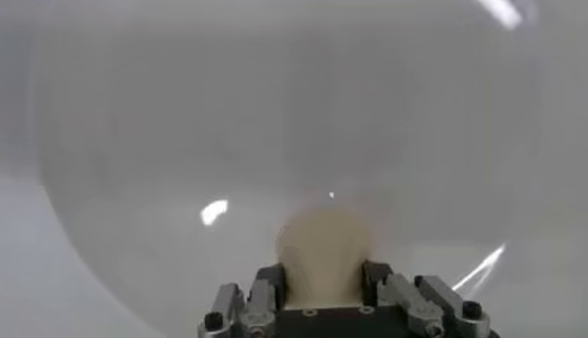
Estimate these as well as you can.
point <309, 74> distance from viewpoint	257 mm.
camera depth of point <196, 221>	255 mm.
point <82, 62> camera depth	239 mm.
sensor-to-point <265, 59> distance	253 mm.
